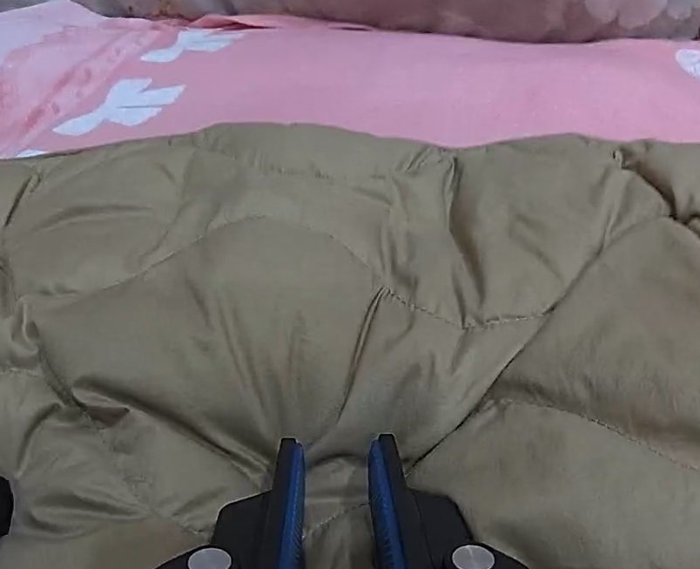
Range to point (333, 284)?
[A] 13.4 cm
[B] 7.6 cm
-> [A]
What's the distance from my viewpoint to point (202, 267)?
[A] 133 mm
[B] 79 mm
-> [A]
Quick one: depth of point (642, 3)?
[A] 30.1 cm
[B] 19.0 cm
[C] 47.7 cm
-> [C]
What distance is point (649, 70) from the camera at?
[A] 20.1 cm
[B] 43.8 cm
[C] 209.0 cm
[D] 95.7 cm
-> [B]
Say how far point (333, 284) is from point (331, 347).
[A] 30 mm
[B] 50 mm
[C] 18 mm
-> [C]
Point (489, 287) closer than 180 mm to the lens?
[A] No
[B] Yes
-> [B]
